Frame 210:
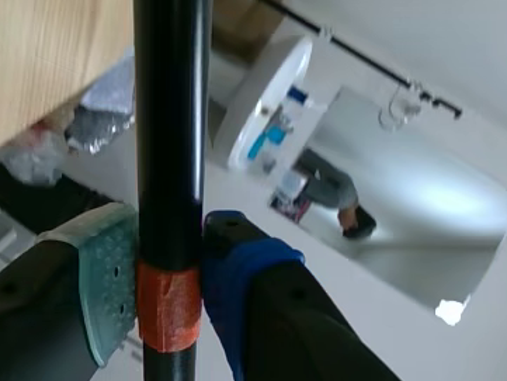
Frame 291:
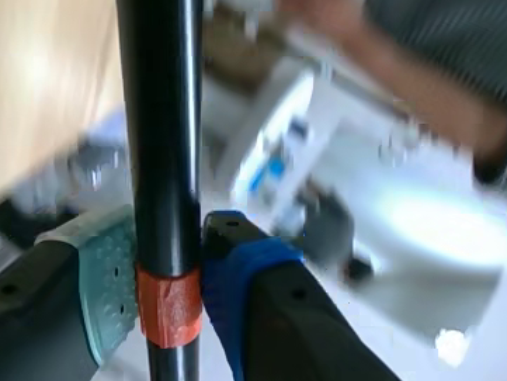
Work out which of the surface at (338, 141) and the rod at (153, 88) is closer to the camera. The rod at (153, 88)
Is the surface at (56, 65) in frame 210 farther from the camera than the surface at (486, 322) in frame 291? No
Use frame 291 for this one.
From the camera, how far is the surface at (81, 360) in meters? 0.1 m
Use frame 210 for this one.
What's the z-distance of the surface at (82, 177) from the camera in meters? 2.2 m
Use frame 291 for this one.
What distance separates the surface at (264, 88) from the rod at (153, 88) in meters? 2.0 m
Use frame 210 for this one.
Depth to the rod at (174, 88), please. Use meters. 0.1 m
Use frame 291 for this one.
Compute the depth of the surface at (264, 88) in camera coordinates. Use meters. 2.0 m
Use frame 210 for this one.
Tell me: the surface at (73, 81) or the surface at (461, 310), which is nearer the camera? The surface at (73, 81)
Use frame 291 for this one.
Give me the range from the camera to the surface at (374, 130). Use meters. 2.4 m
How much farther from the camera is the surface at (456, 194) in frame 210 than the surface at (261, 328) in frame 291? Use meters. 2.2 m
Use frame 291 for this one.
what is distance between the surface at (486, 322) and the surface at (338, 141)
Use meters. 1.0 m
